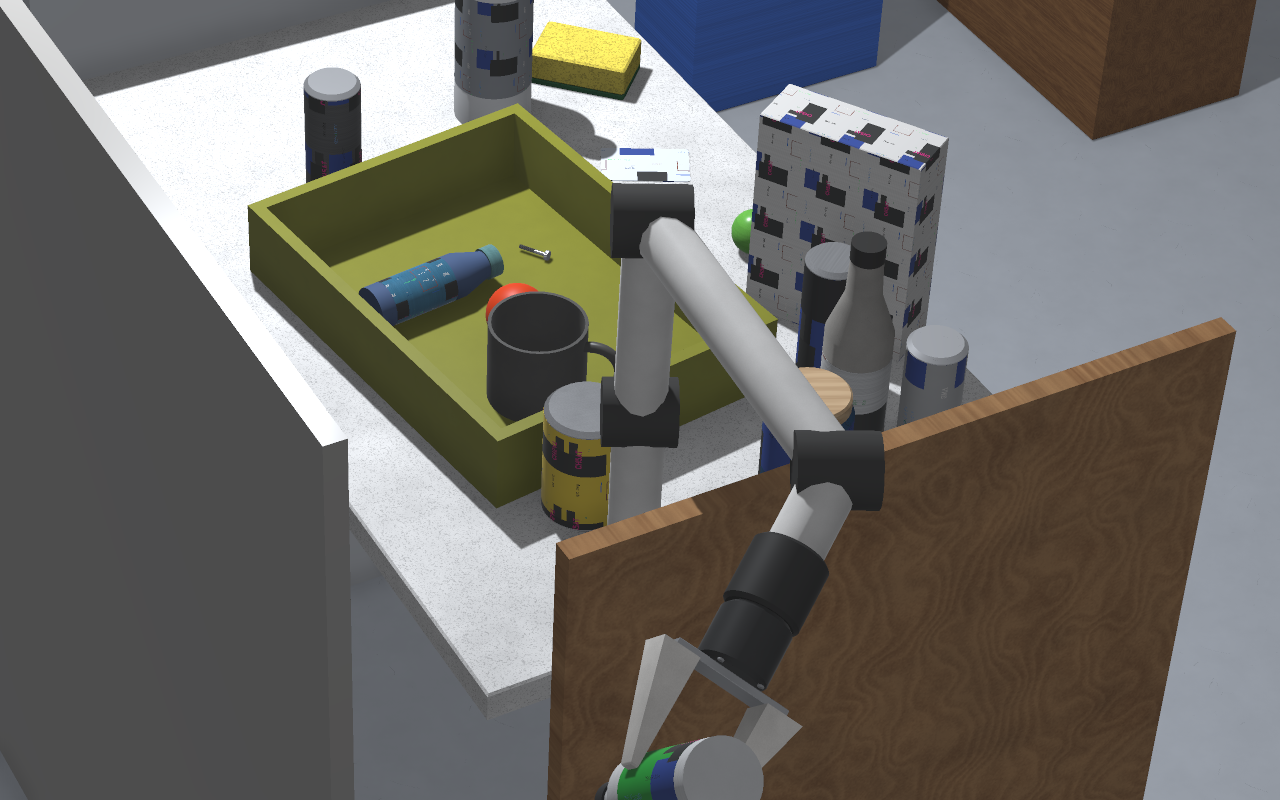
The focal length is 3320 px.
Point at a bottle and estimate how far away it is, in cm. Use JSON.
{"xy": [863, 333], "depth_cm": 278.4}
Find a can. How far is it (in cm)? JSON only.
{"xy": [575, 459], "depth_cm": 275.2}
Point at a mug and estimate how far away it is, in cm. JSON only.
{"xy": [536, 351], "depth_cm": 296.5}
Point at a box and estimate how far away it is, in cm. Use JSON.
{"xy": [841, 195], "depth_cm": 292.7}
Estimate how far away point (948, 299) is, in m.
4.39
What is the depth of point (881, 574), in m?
2.58
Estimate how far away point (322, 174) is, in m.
3.11
